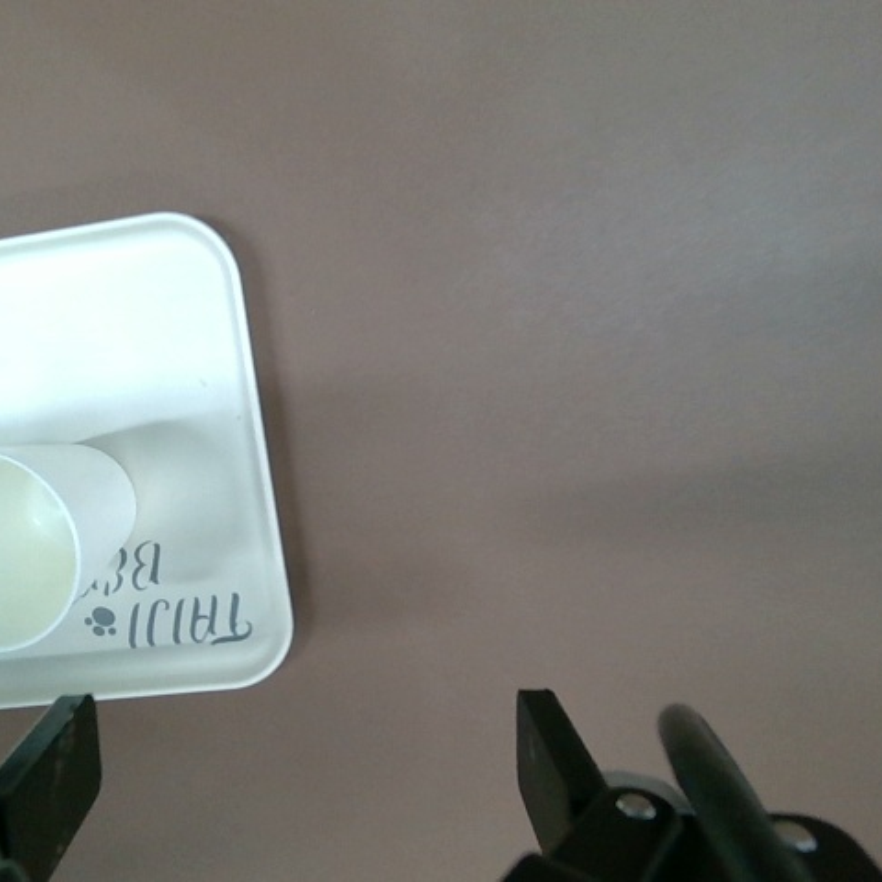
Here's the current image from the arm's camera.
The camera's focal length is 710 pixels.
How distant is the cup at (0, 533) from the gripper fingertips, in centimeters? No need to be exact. The separation between the fingertips and the cup at (0, 533) measures 21 cm.
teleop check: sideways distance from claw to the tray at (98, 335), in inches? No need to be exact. Measured sideways from the fingers, the position of the tray at (98, 335) is 4 in to the left.
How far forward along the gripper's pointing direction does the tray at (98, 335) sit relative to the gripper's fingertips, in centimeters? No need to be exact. The forward offset of the tray at (98, 335) from the gripper's fingertips along the approach axis is 18 cm.
